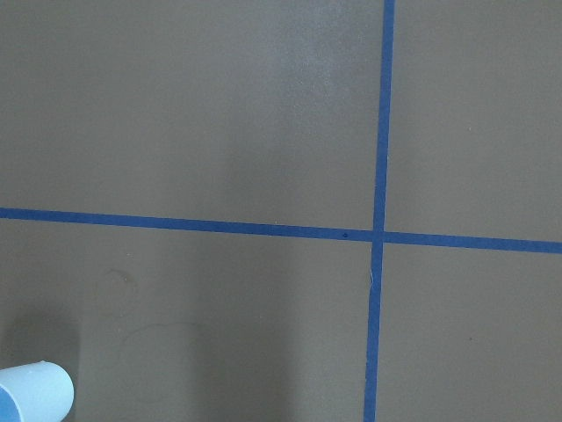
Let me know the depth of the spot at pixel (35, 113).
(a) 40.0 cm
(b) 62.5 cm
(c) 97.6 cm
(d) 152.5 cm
a
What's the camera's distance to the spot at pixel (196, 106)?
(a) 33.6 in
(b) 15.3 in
b
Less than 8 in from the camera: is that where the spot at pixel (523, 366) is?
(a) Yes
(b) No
b
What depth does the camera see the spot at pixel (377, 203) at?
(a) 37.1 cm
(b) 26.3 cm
a
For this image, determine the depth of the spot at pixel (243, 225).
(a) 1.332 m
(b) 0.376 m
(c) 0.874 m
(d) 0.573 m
b
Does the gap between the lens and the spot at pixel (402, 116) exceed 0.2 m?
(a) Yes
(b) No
a
